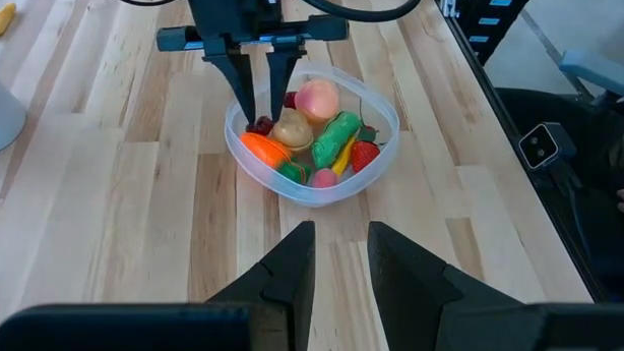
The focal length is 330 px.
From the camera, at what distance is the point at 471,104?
484 millimetres

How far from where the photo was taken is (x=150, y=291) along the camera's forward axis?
294 millimetres

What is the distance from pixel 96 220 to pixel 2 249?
76 millimetres

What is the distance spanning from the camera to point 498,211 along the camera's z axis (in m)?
0.383

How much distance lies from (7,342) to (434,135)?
1.490 feet

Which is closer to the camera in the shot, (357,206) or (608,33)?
(357,206)

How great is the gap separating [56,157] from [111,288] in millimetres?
168

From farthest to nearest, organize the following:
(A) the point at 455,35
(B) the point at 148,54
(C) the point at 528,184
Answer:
(A) the point at 455,35, (B) the point at 148,54, (C) the point at 528,184

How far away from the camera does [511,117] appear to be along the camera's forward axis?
0.490 m

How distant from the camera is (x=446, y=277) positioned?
0.222 ft

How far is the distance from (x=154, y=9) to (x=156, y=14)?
13 millimetres

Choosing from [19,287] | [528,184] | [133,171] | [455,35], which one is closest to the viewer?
[19,287]

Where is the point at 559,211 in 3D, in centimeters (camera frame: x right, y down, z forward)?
(29.7, 4.3, 38.5)

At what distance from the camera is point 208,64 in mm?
465

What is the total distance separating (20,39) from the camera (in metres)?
0.450

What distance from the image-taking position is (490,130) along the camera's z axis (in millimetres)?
458

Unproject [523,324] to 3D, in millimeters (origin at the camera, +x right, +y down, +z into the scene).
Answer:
(25, 18, 38)

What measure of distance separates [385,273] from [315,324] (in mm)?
235

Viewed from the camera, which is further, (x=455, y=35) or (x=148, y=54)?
(x=455, y=35)

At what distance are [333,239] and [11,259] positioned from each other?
295 millimetres

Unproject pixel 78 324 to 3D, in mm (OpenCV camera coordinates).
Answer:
(-25, 16, 36)

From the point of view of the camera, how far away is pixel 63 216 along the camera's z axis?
1.057 ft

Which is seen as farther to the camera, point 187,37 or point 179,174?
point 179,174
